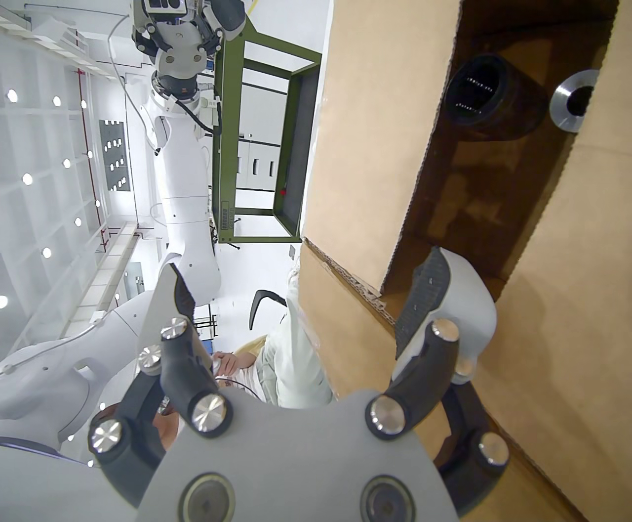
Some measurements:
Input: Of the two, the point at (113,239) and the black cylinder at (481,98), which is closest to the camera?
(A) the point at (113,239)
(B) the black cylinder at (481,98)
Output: (B) the black cylinder at (481,98)
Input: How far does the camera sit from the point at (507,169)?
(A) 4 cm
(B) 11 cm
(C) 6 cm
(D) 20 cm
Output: (D) 20 cm
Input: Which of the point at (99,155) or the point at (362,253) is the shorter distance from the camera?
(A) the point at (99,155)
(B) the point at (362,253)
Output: (B) the point at (362,253)
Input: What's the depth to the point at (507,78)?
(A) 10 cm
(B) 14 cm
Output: (B) 14 cm
